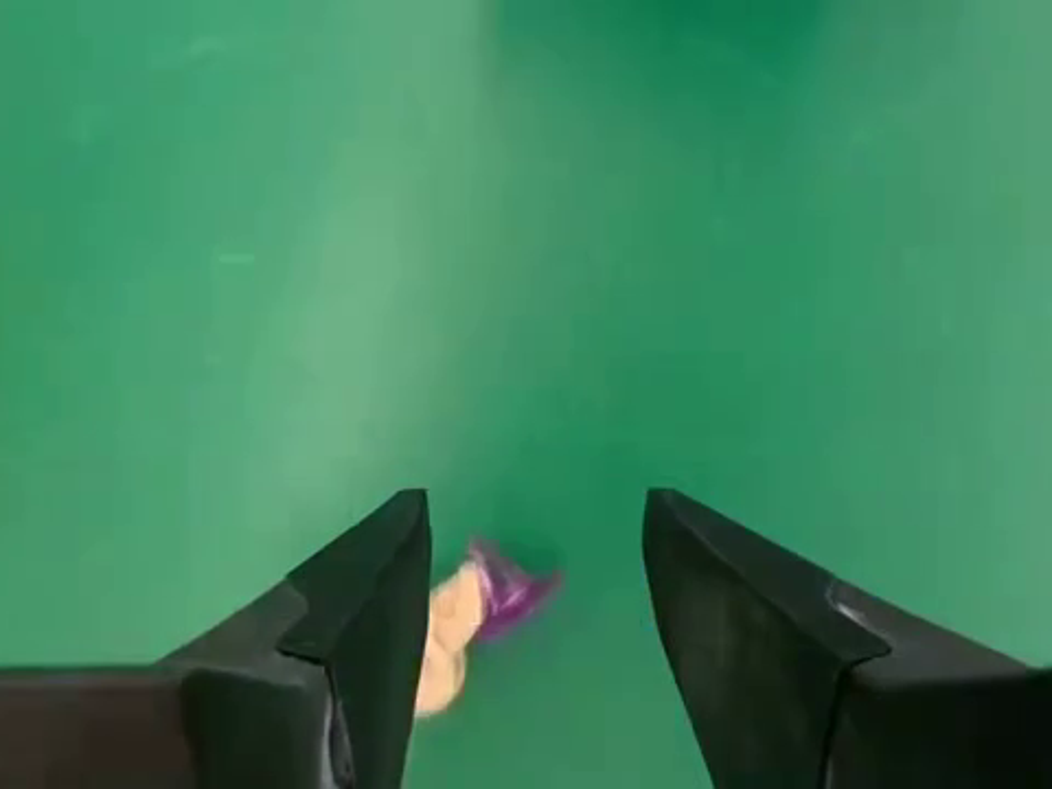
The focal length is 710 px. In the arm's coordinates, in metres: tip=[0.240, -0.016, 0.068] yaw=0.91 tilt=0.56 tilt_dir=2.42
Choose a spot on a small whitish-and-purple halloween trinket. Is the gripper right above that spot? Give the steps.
Small whitish-and-purple halloween trinket: at (476, 608)
Spot straight below the gripper: (508, 534)
Offset right in the image ≈ -0.007 m
Offset up in the image ≈ -0.016 m
Image right, in the arm's axes = (cos(yaw), sin(yaw)) = (cos(0.91), sin(0.91)) = (0.614, 0.790)
Image up, in the arm's axes = (-sin(yaw), cos(yaw)) = (-0.790, 0.614)
Move = offset right × image right + offset up × image up = -0.007 × (0.614, 0.790) + (-0.016) × (-0.790, 0.614) = (0.008, -0.015) m
New position = tip + move = (0.240, -0.016) + (0.008, -0.015) = (0.248, -0.031) m
Length of the move = √(0.008² + (-0.015)²) = 0.017 m
Lined up (within 0.02 m)? 0.017 < 0.02, so yes
